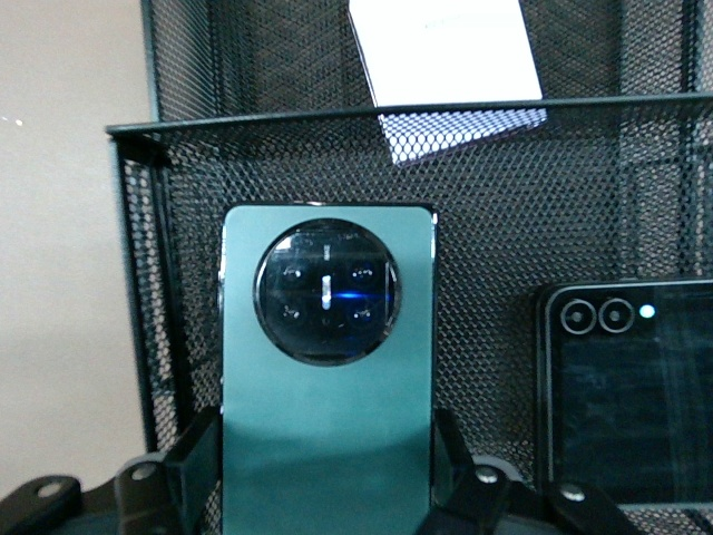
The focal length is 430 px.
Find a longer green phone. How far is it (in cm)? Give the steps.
Position in the image: (328, 298)
Edge pixels: (224, 370), (431, 370)
Span in the image = 431 − 224 = 207 px
True span ≈ 6.7 cm
Distance = focal length × true span / span in the image = 430 × 6.7 / 207 = 13.9 cm
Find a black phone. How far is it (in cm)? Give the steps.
Position in the image: (625, 426)
Edge pixels: (623, 282), (623, 504)
Span in the image = 504 − 282 = 222 px
True span ≈ 8.1 cm
Distance = focal length × true span / span in the image = 430 × 8.1 / 222 = 15.7 cm
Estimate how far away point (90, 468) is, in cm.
30.3
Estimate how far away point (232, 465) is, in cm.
14.0
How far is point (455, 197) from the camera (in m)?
0.284
